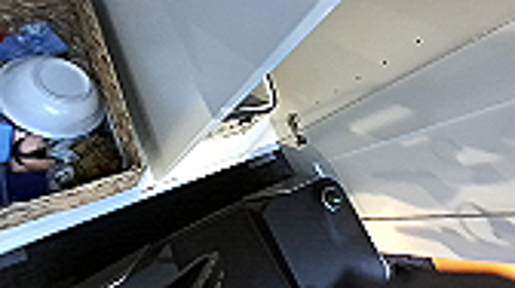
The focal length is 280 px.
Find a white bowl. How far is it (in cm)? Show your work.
Pixel: (50, 96)
Edges: (52, 59), (52, 136)
Size in pixels = 136 - 59 = 77 px
True size: about 14.9 cm
Depth = focal length * true size / size in pixels = 280 * 14.9 / 77 = 54.2 cm
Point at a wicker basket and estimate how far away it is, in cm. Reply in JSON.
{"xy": [114, 99], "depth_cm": 52.2}
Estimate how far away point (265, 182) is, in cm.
90.0
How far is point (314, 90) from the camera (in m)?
0.683
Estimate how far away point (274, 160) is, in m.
0.931
